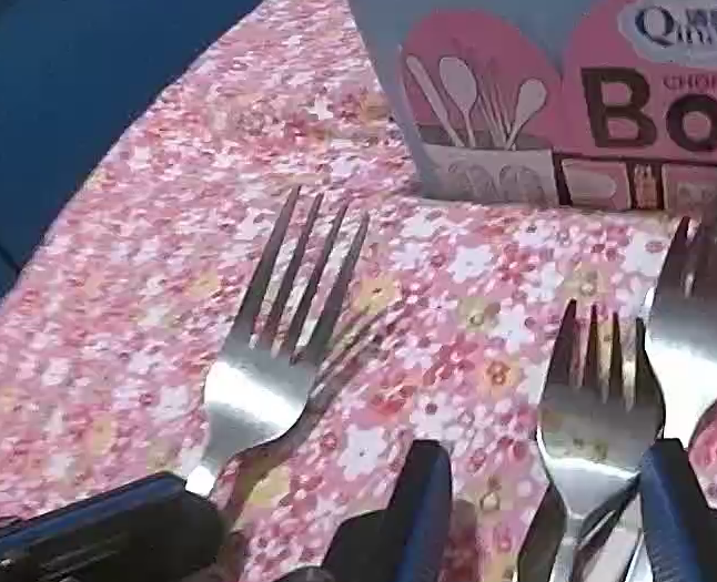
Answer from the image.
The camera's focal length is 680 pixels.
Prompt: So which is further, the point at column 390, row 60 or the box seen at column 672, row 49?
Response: The farther one is the point at column 390, row 60.

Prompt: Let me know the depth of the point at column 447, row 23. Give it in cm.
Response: It's about 16.7 centimeters away.

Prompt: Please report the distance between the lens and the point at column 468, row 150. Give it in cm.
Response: Close to 19.9 centimeters.

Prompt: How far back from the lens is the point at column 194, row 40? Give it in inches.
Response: I'd estimate 23.0 inches.

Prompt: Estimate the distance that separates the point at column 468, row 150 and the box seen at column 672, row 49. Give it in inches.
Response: approx 2.9 inches

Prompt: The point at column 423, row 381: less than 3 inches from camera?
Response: No

